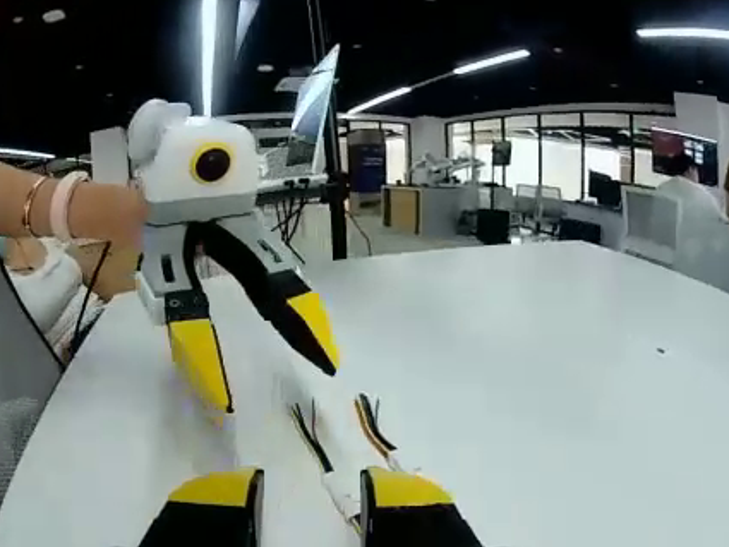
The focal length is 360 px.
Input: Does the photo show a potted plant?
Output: Nope
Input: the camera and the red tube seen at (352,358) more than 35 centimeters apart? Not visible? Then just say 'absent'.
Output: absent
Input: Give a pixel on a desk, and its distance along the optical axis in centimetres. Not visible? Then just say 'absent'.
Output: (566,410), 22.3 centimeters
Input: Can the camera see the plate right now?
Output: Nope
